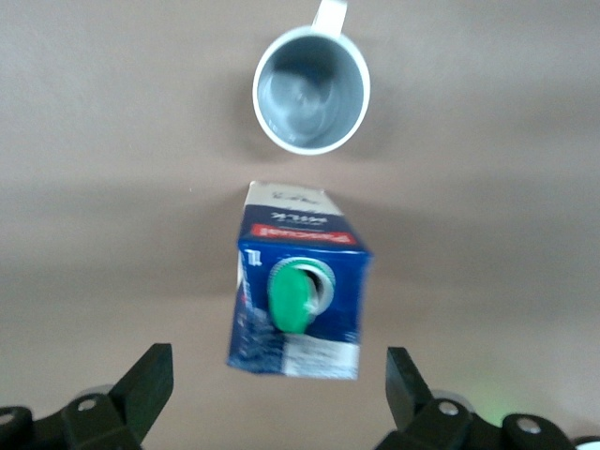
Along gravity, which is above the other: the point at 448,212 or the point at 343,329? The point at 343,329
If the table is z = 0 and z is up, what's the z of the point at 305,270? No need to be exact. 195 mm
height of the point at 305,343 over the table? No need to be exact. 200 mm
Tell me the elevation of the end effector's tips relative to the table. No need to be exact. 224 mm
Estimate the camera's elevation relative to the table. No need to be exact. 364 mm
